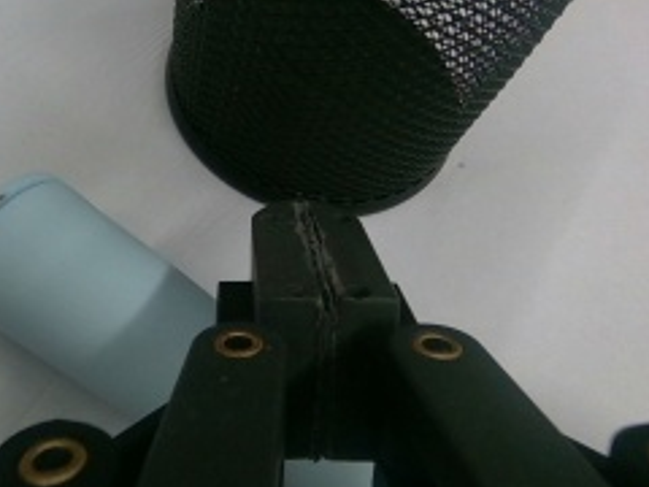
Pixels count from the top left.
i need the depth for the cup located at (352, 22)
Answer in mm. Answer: about 99mm
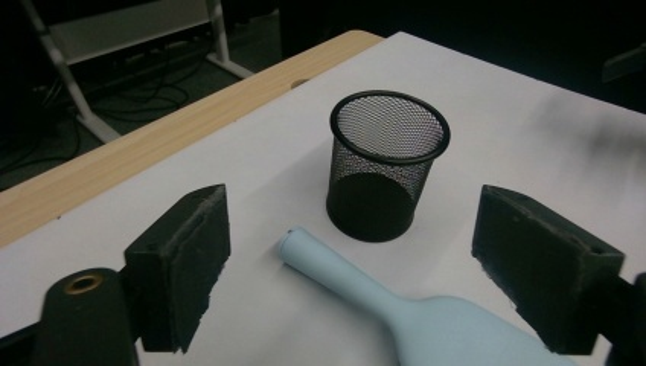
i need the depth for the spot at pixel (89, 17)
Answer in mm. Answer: about 1304mm
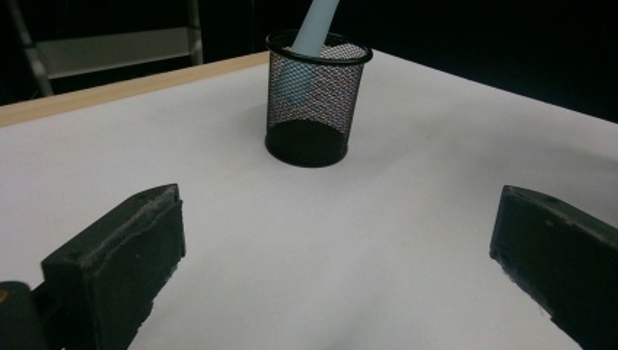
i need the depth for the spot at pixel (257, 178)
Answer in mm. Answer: about 270mm
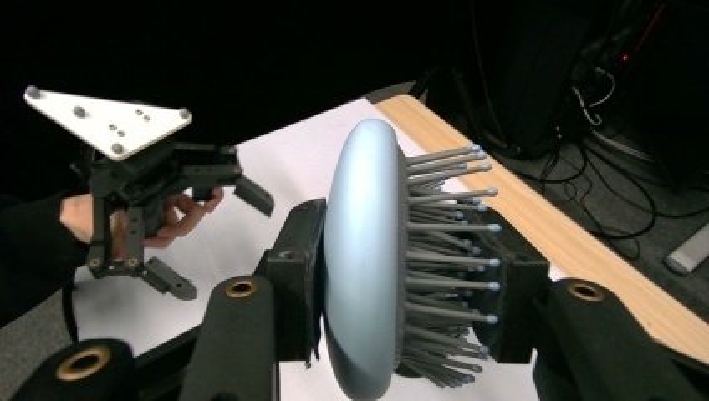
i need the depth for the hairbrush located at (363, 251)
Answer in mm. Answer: about 72mm
